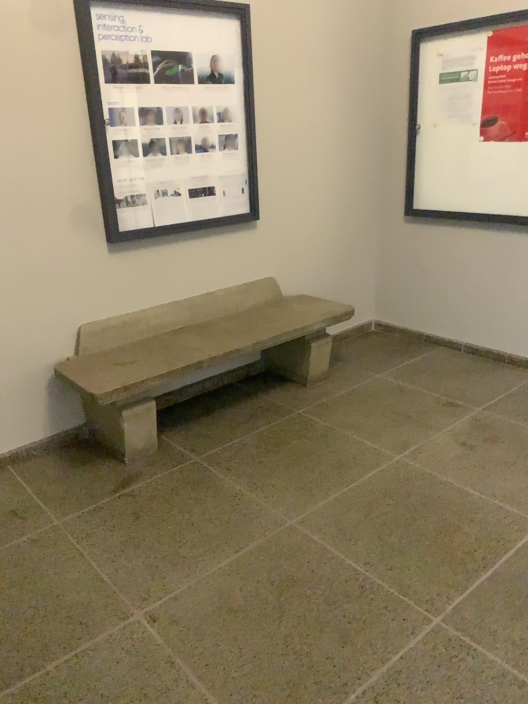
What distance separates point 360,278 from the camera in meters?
4.27

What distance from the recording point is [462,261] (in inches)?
149

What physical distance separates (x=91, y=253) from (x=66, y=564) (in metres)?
1.49

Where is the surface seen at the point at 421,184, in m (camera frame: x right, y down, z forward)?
(1.05, -1.06, 3.88)

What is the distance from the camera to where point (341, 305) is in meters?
3.77

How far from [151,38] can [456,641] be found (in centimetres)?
285

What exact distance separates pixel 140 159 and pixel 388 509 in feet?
6.73

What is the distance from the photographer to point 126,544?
2244mm

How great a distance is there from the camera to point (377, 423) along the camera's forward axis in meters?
3.06

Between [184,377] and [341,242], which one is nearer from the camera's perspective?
[184,377]

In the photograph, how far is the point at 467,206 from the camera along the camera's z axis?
12.0 ft

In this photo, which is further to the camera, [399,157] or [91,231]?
[399,157]

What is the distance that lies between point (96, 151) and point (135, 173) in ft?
0.78

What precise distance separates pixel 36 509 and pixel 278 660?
1.30 meters

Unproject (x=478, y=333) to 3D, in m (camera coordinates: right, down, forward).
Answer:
(1.41, -0.08, 3.80)

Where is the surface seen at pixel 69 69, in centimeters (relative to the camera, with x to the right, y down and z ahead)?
(-88, -125, 264)

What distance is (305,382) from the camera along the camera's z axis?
11.8 ft

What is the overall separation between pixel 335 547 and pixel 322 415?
1083mm

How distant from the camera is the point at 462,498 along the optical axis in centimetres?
240

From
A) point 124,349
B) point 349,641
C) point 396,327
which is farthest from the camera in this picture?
point 396,327

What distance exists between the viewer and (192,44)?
3.01 m

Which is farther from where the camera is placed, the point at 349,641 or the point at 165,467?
the point at 165,467

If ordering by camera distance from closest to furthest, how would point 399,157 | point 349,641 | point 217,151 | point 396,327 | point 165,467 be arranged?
1. point 349,641
2. point 165,467
3. point 217,151
4. point 399,157
5. point 396,327
